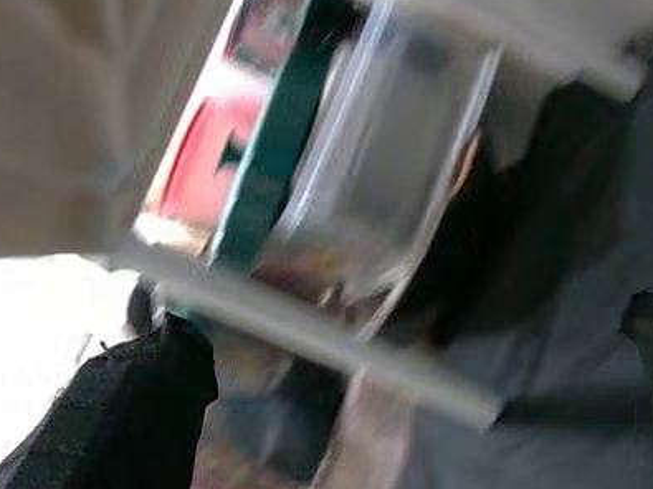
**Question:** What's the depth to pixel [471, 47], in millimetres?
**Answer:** 848mm

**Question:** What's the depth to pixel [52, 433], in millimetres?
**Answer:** 72mm

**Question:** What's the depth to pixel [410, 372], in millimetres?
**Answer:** 750mm

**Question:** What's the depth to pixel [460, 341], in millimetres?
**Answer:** 887mm

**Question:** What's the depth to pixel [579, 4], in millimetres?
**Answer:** 823mm

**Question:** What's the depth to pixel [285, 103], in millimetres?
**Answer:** 922mm

